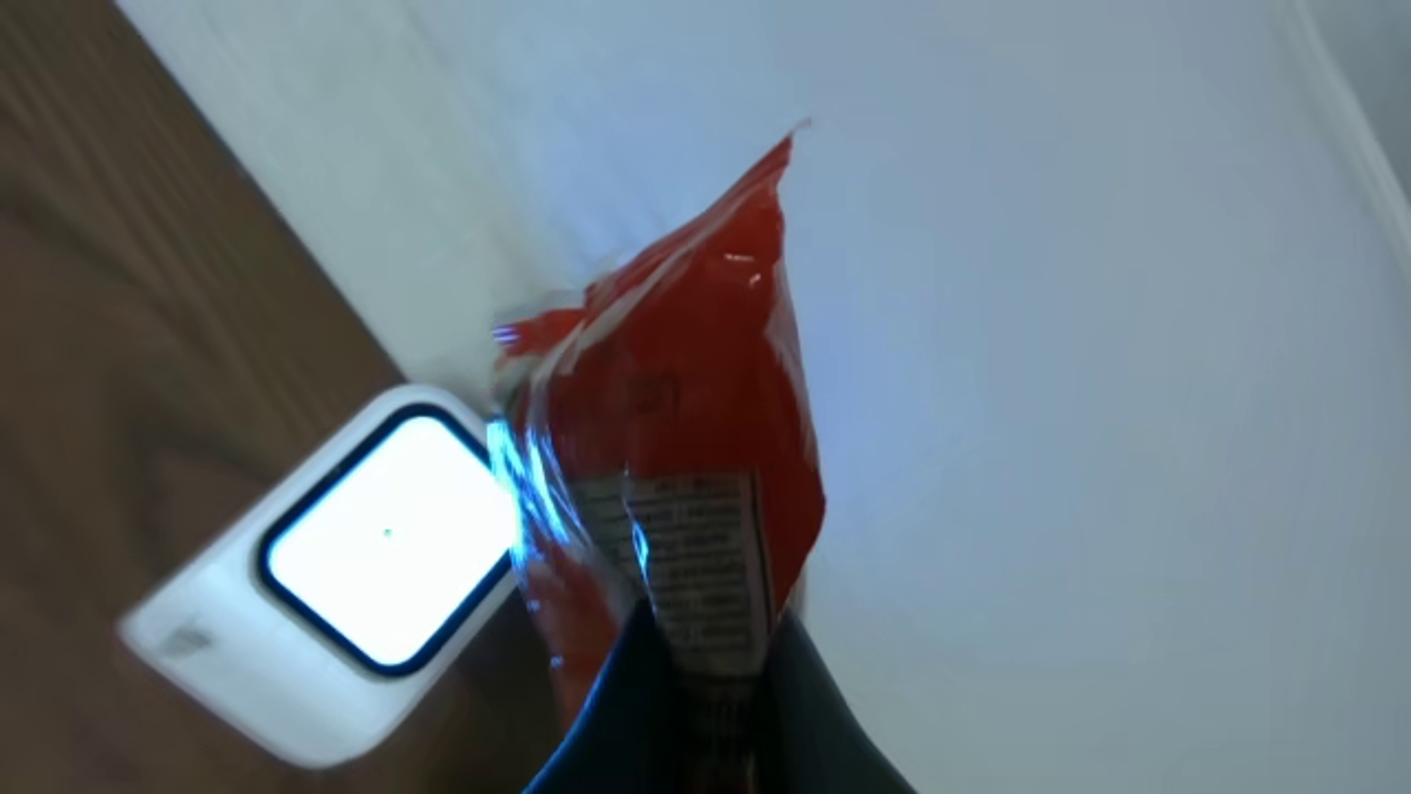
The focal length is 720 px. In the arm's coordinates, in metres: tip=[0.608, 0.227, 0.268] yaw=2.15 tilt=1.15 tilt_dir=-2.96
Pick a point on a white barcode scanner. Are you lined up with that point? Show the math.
White barcode scanner: pixel (305, 627)
Where the gripper would land, going straight down: (235, 776)
Error right in the picture ≈ -0.006 m (measured in the arm's xy plane; from this camera angle, the point appears right of the landing spot)
Error up in the picture ≈ 0.040 m
Picture right, in the arm's axes = (cos(yaw), sin(yaw)) = (cos(2.15), sin(2.15)) = (-0.547, 0.837)
Picture up, in the arm's axes = (-sin(yaw), cos(yaw)) = (-0.837, -0.547)
Move = error right * picture right + error up * picture up = -0.006 * (-0.547, 0.837) + 0.040 * (-0.837, -0.547) = (-0.030, -0.027) m
Target = tip + move = (0.608, 0.227) + (-0.030, -0.027) = (0.578, 0.200) m
Length of the move = sqrt((-0.030)^2 + (-0.027)^2) = 0.040 m
Lined up (within 0.02 m)? 0.040 >= 0.02, so no
